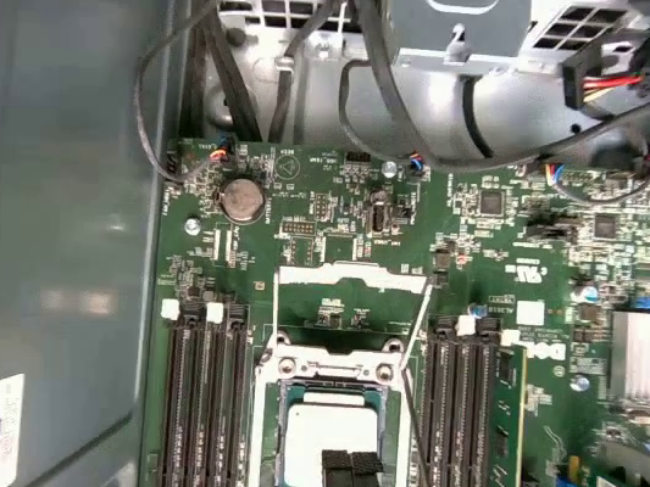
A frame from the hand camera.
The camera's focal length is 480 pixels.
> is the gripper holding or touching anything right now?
It isn't clearly holding anything, but its black textured tips are right over the CPU.
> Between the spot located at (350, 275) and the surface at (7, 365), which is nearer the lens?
the surface at (7, 365)
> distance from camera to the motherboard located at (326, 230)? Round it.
9 in
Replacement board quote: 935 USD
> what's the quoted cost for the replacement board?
The replacement board is quoted at 935 USD.
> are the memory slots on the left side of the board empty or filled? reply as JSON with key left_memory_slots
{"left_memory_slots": "empty"}
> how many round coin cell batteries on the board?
just one
